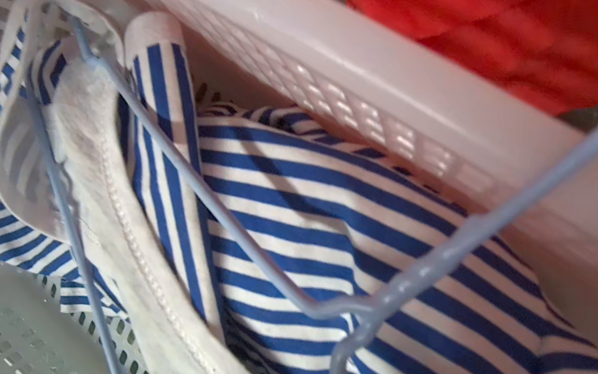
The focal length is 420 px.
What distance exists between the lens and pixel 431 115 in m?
0.090

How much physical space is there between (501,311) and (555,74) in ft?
0.286

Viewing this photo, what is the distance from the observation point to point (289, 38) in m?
0.101

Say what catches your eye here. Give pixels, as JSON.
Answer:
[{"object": "blue hanger", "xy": [325, 311]}]

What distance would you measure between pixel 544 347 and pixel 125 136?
15.4cm

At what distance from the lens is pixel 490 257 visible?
0.125 meters

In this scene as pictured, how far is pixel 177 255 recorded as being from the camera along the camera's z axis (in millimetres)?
146

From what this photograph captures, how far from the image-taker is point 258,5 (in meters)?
0.102

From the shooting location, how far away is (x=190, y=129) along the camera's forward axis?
15.1 cm

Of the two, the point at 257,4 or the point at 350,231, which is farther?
the point at 350,231

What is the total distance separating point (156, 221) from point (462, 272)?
10.4cm

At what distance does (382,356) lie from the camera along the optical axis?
0.116m

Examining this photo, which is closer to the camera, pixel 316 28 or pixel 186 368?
pixel 316 28

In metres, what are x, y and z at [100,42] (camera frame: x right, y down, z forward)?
(-0.078, -0.053, 0.167)

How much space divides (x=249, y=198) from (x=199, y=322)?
0.042 m

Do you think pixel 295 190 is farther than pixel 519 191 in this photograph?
Yes

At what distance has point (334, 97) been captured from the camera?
0.122 metres

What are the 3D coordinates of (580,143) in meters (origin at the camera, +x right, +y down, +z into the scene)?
(0.053, -0.008, 0.078)
